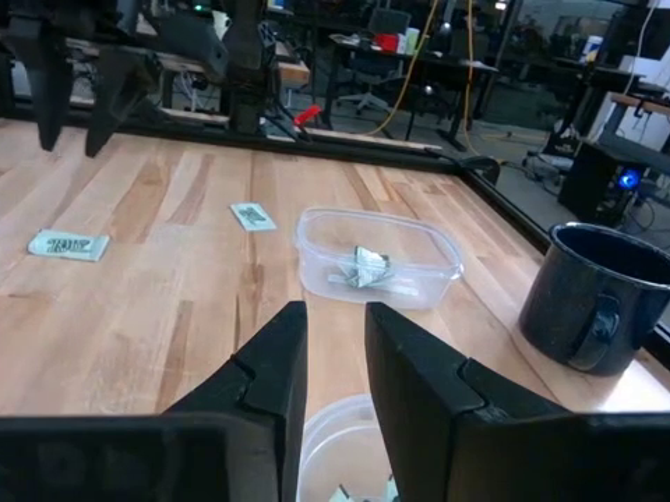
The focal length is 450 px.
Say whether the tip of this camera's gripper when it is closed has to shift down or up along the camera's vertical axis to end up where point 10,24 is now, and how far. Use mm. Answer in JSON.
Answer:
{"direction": "up", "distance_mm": 175}

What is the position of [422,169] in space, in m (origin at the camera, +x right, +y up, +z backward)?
(0.146, 0.138, -0.784)

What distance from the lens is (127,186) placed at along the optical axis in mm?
510

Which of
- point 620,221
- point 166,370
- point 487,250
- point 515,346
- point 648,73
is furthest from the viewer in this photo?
point 648,73

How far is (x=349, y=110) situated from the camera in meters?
4.46

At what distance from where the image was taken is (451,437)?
6.5 centimetres

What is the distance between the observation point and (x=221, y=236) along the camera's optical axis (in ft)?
1.47

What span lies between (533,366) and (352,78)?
410.4 cm

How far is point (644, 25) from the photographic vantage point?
138.52 inches

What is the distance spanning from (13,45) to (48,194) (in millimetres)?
198

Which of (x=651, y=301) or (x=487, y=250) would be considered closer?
(x=651, y=301)

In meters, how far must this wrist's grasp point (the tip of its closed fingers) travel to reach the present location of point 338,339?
0.24

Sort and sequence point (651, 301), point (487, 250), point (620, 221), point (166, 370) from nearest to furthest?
point (166, 370), point (651, 301), point (487, 250), point (620, 221)

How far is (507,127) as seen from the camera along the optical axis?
14.832ft

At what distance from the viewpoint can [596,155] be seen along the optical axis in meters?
3.33

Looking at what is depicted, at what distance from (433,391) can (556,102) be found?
16.203 feet

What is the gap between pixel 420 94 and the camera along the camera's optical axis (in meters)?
4.13

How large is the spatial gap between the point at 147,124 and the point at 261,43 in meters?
0.22

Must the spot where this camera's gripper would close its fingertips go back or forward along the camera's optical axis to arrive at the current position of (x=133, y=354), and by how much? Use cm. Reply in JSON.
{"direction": "forward", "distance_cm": 17.7}

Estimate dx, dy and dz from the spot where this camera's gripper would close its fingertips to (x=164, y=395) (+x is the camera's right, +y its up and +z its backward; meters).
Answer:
(-0.104, -0.068, -0.155)

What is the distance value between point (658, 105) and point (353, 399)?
3.53 metres

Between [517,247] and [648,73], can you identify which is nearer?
[517,247]

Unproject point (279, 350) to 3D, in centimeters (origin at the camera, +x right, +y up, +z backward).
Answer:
(-1.0, -1.7, -7.8)

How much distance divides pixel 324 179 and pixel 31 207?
0.37 metres

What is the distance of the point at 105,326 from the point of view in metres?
0.30

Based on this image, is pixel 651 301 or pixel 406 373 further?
pixel 651 301

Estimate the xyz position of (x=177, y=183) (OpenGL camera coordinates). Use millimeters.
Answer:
(-193, 83, -546)
